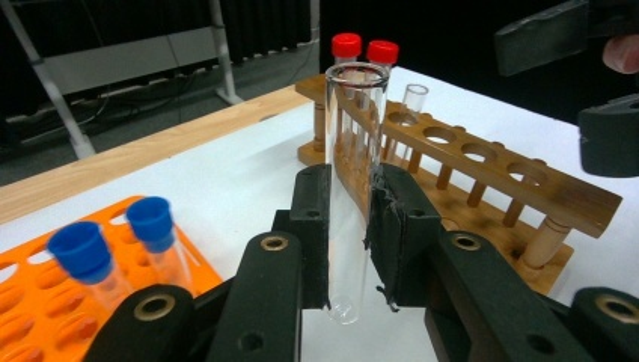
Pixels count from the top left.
**Question:** In a top-bottom mirrored copy of this photo, which side shows the orange plastic rack near [55, 317], right or left?
**Answer:** Left

**Question:** With 12 o'clock as straight ahead, which is closer to the direction of the orange plastic rack near [55, 317] for a viewer at the camera looking where it looks: 3 o'clock or 9 o'clock?
**Answer:** 9 o'clock

